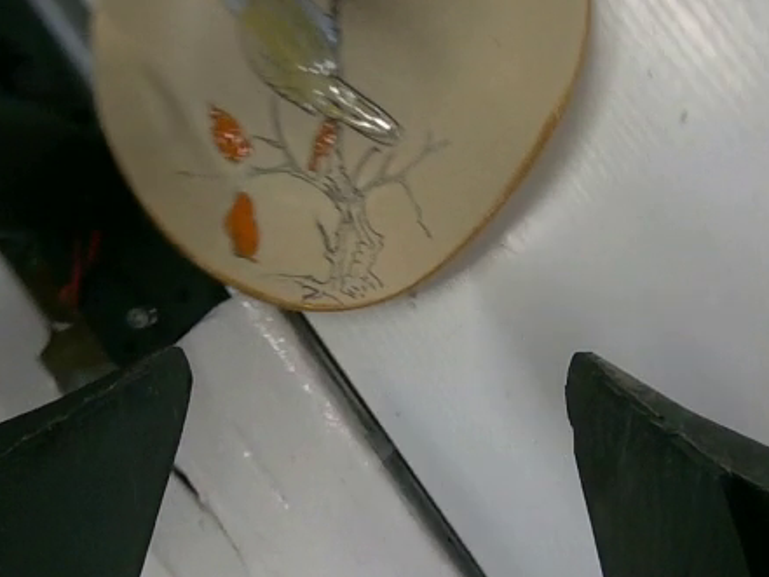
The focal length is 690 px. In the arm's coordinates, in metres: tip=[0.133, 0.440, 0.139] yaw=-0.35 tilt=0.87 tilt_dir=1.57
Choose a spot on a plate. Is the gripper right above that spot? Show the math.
Plate: pixel (349, 60)
Spot straight below the gripper: (506, 308)
Error right in the picture ≈ -0.059 m
Error up in the picture ≈ 0.095 m
Picture right, in the arm's axes = (cos(yaw), sin(yaw)) = (cos(-0.35), sin(-0.35)) = (0.939, -0.343)
Picture up, in the arm's axes = (-sin(yaw), cos(yaw)) = (0.343, 0.939)
Move = error right · picture right + error up · picture up = -0.059 · (0.939, -0.343) + 0.095 · (0.343, 0.939) = (-0.023, 0.109) m
Goal = tip + move = (0.133, 0.440) + (-0.023, 0.109) = (0.110, 0.549) m
Length of the move = √((-0.023)² + 0.109²) = 0.111 m
Lined up (within 0.02 m)? 0.111 ≥ 0.02, so no
